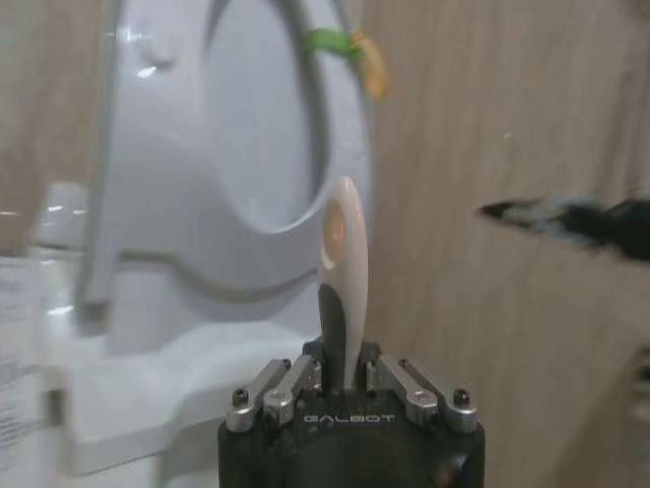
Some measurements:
So how far is point x=427, y=327 from point x=466, y=415?
[a] 58.7 inches
[b] 27.4 inches
b
So how far is point x=551, y=309 from point x=625, y=286?
[a] 2.1 inches
[b] 1.0 inches
[c] 4.3 inches
[d] 0.5 inches
c
So how far is point x=469, y=314 from point x=598, y=375?
[a] 8.9 inches
[b] 2.3 inches
[c] 5.7 inches
[d] 3.6 inches
a
